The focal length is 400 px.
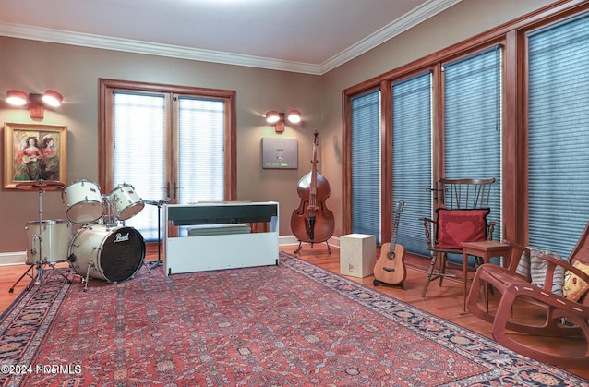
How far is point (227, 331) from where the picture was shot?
2546 mm

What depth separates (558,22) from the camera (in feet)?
10.2

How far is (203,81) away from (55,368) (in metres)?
4.39

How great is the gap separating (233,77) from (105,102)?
5.79ft

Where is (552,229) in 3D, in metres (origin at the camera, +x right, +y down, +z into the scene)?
(2.06, 0.29, 3.18)

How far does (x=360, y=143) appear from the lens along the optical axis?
18.3ft

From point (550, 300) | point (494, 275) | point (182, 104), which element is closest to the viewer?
point (550, 300)

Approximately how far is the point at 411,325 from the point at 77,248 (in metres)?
3.03

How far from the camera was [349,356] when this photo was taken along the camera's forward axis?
2.18 m

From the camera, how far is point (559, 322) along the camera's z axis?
108 inches

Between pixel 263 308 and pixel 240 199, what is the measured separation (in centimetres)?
299

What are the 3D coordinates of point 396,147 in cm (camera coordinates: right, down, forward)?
(125, -57, 487)

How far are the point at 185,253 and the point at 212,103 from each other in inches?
98.6

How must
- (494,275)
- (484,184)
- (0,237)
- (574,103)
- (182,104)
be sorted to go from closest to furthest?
1. (494,275)
2. (574,103)
3. (484,184)
4. (0,237)
5. (182,104)

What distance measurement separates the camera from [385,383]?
1.89 m

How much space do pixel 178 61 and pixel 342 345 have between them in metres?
4.58

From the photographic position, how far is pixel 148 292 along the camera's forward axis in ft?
11.4

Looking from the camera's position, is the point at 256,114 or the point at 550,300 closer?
the point at 550,300

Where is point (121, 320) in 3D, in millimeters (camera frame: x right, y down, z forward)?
(-1191, 876, 2737)

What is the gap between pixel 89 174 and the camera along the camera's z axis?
5039 mm

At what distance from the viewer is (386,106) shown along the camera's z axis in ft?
16.3

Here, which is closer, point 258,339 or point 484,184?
point 258,339

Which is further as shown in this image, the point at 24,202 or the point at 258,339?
the point at 24,202
